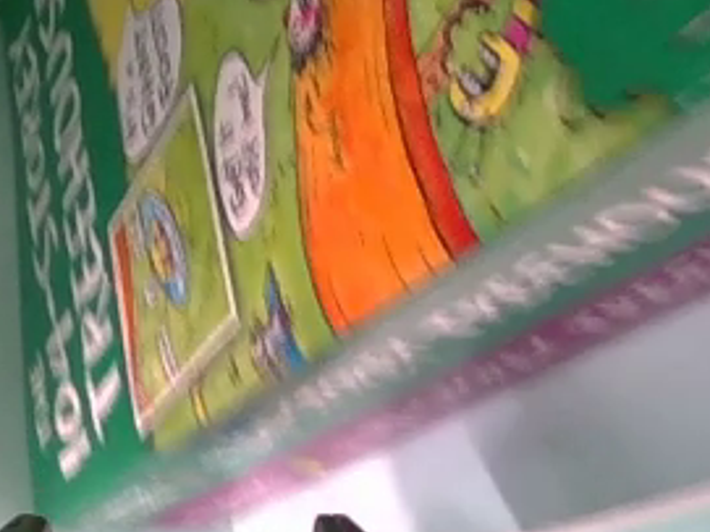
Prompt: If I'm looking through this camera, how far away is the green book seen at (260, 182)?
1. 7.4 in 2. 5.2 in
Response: 2. 5.2 in

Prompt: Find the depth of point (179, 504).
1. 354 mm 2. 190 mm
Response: 2. 190 mm

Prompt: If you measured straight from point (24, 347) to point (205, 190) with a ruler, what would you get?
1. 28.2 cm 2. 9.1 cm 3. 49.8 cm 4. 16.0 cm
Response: 2. 9.1 cm

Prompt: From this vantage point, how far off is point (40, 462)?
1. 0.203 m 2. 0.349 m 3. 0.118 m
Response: 1. 0.203 m

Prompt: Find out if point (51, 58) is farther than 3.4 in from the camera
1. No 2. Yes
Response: 2. Yes

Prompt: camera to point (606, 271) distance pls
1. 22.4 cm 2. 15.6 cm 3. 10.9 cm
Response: 3. 10.9 cm

